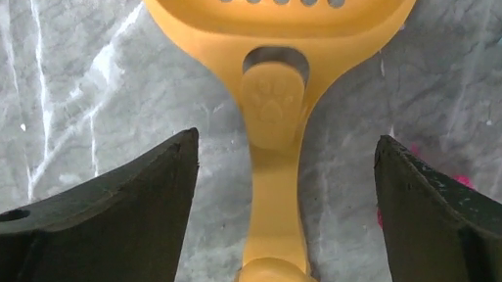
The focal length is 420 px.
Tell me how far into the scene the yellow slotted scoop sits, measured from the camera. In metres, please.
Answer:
About 0.151 meters
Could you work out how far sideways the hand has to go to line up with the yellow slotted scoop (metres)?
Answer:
0.024 meters left
